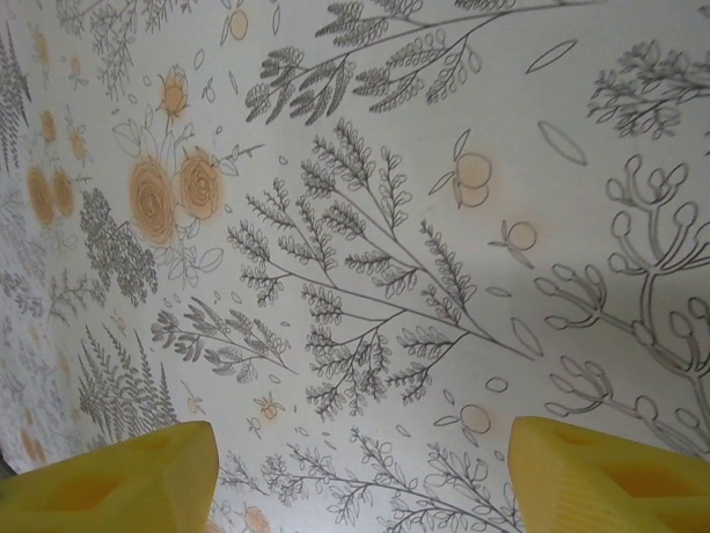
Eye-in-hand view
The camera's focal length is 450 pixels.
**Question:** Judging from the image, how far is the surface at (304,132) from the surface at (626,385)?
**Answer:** About 114 mm.

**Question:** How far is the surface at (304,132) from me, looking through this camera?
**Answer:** About 145 mm.

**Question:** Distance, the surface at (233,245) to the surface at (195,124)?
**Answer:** About 50 mm.

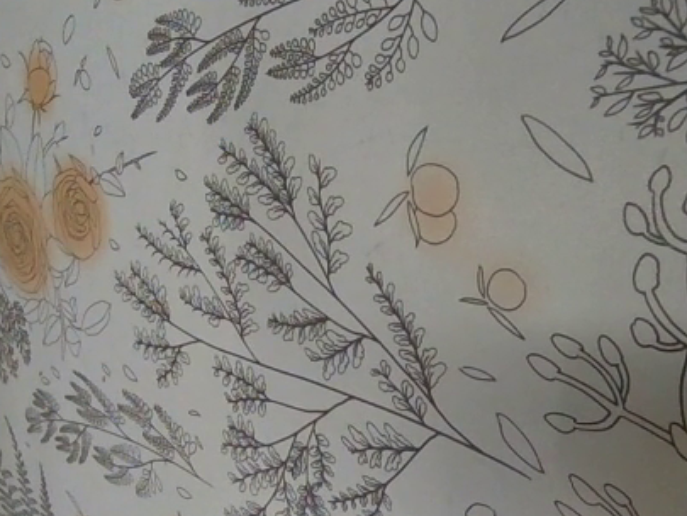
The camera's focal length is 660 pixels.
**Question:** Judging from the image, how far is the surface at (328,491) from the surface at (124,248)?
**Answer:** About 84 mm.

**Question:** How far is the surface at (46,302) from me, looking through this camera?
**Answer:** About 211 mm.

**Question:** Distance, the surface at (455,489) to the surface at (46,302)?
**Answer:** About 152 mm.

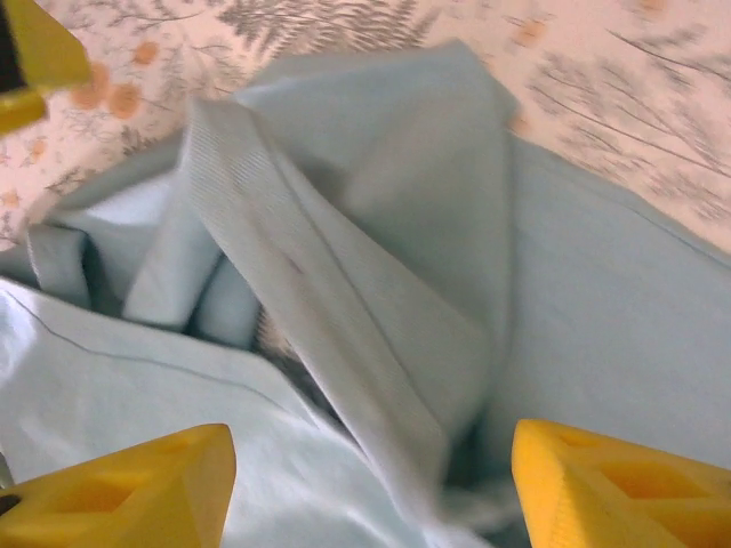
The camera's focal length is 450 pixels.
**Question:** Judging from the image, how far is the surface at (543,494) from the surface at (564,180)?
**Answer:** About 198 mm.

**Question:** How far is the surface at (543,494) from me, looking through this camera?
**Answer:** About 79 mm.

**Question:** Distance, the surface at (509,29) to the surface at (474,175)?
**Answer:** About 100 mm.

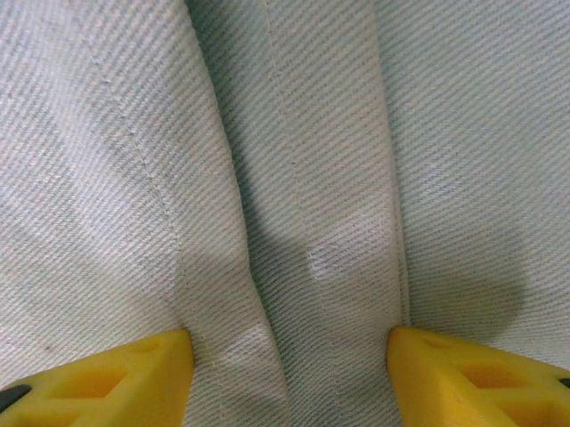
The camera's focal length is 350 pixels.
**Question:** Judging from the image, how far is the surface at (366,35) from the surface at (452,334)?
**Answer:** About 80 mm.

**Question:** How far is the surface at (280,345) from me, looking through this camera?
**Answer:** About 97 mm.

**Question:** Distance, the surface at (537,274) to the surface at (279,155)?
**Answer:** About 72 mm.

